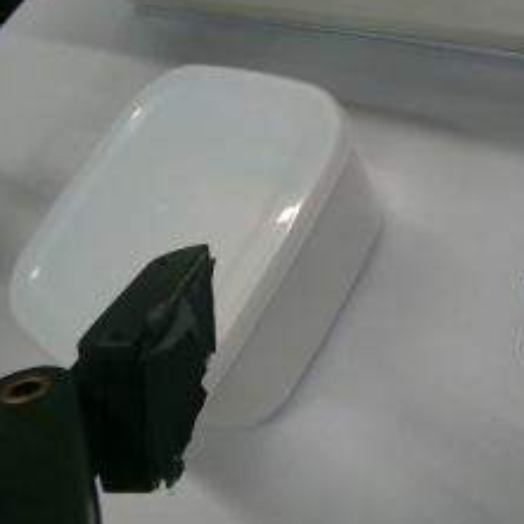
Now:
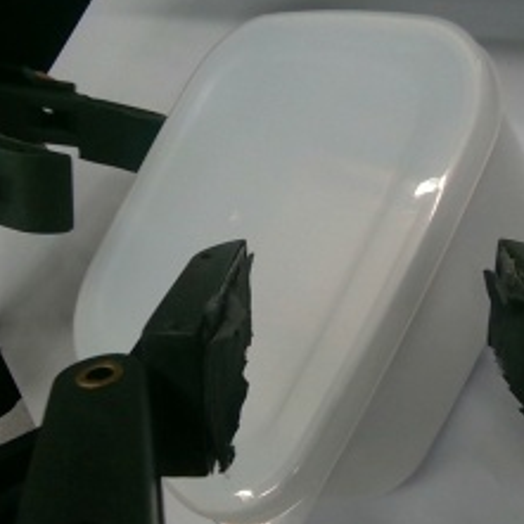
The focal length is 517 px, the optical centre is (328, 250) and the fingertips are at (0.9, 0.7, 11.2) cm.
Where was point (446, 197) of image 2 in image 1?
[305, 208]
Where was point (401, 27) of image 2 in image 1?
[287, 89]
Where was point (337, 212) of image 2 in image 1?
[233, 213]
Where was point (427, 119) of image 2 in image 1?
[298, 155]
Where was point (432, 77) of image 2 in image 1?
[304, 126]
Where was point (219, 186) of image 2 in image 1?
[146, 189]
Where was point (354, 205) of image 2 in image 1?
[245, 209]
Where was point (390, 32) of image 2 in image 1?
[278, 91]
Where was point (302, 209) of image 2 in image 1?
[209, 210]
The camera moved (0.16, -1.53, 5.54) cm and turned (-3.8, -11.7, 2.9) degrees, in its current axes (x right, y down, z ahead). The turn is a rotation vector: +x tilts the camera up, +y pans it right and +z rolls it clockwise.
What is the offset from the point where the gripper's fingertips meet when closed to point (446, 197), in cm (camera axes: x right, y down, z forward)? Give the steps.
Same point in image 1: (305, 208)
Lens distortion: small
With the camera's turn undone = (305, 208) rotated by (3.8, 11.7, -2.9) degrees = (408, 171)
Shift in x = 408 - 446 = -38 px
Pixels from centre = 408 - 328 = 80 px
Depth = (focal length · move right - pixels from centre · move ahead) / shift = (517 · 0.16 - 80 · 5.54) / (-38) = (82.72 - 443.2) / (-38) = -360.48 / (-38) = 9.5 cm
Right of the camera = (x - centre x) · depth / focal length = (446 - 328) · 9.5 / 517 = 2.2 cm
Down from the camera = (y - centre y) · depth / focal length = (197 - 250) · 9.5 / 517 = -1.0 cm
Offset = (right, down, depth) - fingertips = (2.2, -1.0, 9.5) - (0.9, 0.7, 11.2) = (1.3, -1.7, -1.7) cm
Would the fingertips close on that exact spot? no
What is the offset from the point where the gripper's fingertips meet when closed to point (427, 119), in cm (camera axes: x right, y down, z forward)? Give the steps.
Same point in image 1: (298, 155)
Lens distortion: small
With the camera's turn undone = (298, 155) rotated by (3.8, 11.7, -2.9) degrees = (399, 117)
Shift in x = 399 - 427 = -28 px
Pixels from centre = 399 - 328 = 71 px
Depth = (focal length · move right - pixels from centre · move ahead) / shift = (517 · 0.16 - 71 · 5.54) / (-28) = (82.72 - 393.34) / (-28) = -310.62 / (-28) = 11.1 cm
Right of the camera = (x - centre x) · depth / focal length = (427 - 328) · 11.1 / 517 = 2.1 cm
Down from the camera = (y - centre y) · depth / focal length = (119 - 250) · 11.1 / 517 = -2.8 cm
Offset = (right, down, depth) - fingertips = (2.1, -2.8, 11.1) - (0.9, 0.7, 11.2) = (1.2, -3.5, -0.1) cm
Would the fingertips close on that exact spot? no
